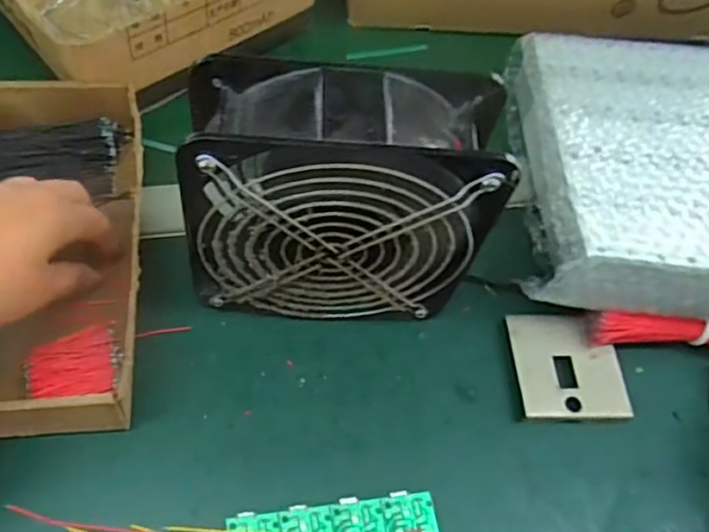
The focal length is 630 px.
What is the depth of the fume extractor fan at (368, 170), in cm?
33.3
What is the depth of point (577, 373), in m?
0.370
